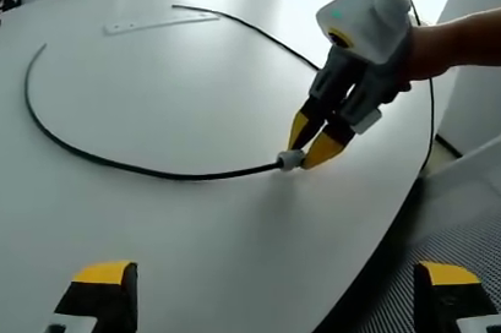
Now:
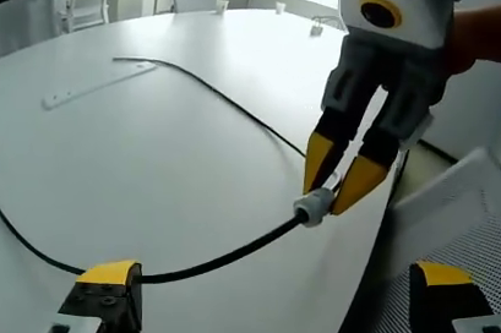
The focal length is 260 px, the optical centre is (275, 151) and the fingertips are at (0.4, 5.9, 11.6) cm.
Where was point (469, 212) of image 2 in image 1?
[497, 191]
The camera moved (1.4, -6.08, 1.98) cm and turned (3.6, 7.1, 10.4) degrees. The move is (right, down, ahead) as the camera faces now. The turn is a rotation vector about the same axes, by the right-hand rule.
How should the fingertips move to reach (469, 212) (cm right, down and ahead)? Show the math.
Match in image 1: (497, 191)
Lens distortion: too large to triangulate
Depth ≈ 22.8 cm
Right of the camera ≈ 22.1 cm
Down from the camera ≈ 6.9 cm
Offset = (right, down, depth) − fingertips = (22.1, 6.9, 22.8) − (0.4, 5.9, 11.6) = (21.7, 1.0, 11.2) cm
Is that point where the fingertips would close? no
